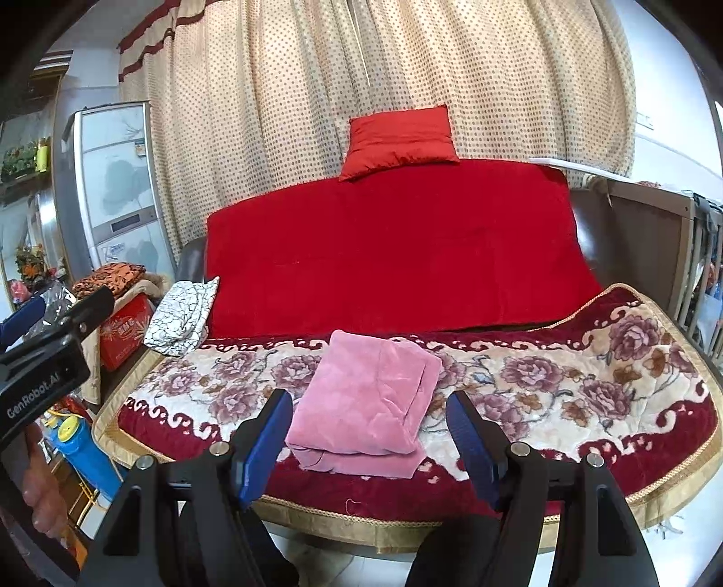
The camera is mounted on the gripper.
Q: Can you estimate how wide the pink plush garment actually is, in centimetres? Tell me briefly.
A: Somewhere near 19.7cm.
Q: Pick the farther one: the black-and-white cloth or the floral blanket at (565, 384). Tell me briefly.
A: The black-and-white cloth sits farther back.
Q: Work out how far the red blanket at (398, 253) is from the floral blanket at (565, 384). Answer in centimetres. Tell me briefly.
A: Looks like 56.9cm.
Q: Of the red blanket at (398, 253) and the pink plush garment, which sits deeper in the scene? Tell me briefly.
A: The red blanket, by depth.
